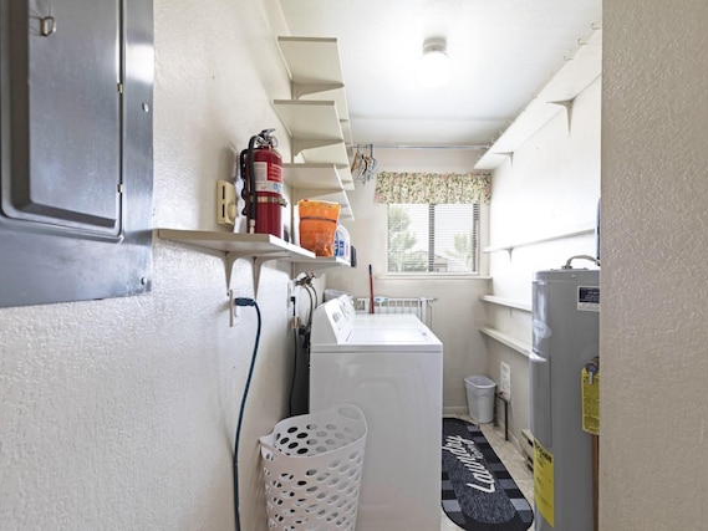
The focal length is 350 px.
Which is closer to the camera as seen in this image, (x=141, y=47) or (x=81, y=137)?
(x=81, y=137)

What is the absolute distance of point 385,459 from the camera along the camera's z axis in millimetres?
1628

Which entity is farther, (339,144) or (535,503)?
(339,144)

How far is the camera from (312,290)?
268 centimetres

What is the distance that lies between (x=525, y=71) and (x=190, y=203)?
2.32 metres

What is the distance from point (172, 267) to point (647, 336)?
0.91 meters

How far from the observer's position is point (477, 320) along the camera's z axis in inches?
135

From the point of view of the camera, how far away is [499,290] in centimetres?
323

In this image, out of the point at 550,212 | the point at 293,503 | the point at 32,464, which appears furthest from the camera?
the point at 550,212

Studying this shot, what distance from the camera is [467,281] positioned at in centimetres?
346

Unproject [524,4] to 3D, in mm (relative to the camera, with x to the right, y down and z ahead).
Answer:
(810, -1242, 1654)

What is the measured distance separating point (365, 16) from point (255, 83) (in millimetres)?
822

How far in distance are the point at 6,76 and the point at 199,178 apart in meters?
0.51

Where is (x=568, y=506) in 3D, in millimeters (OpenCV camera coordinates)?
(670, 756, 1090)

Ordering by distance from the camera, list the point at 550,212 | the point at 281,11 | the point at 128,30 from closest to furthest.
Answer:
1. the point at 128,30
2. the point at 281,11
3. the point at 550,212

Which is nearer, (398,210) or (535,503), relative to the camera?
(535,503)

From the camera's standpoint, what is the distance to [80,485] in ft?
1.67

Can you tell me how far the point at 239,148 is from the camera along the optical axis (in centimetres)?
118

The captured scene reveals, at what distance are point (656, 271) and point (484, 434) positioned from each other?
9.27 ft

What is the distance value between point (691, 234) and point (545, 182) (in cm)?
219

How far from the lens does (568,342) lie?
3.60ft

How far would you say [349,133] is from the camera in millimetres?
2822

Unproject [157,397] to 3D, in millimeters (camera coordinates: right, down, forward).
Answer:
(-392, 263, 696)
